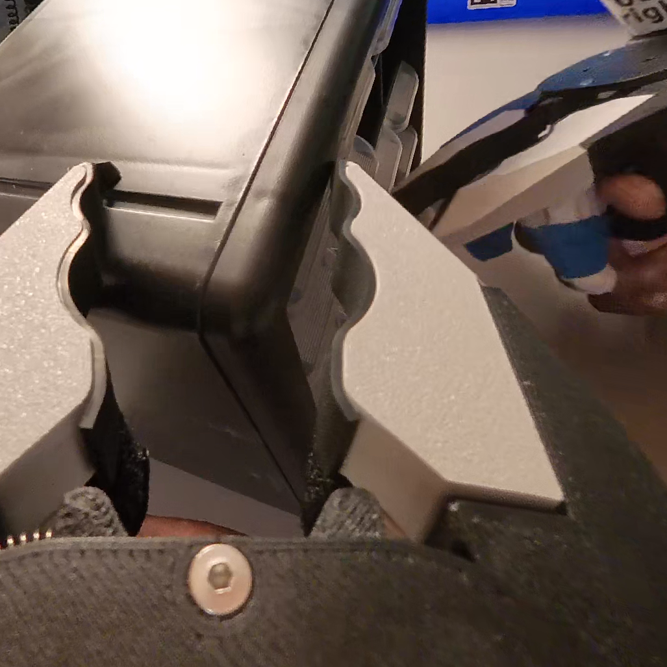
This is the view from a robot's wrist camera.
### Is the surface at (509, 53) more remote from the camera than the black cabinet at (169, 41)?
Yes

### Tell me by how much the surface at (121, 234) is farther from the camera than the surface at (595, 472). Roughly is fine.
Something like 5 cm.

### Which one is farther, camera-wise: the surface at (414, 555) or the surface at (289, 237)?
The surface at (289, 237) sits farther back.

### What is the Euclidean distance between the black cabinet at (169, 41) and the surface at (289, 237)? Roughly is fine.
That's roughly 10 cm.

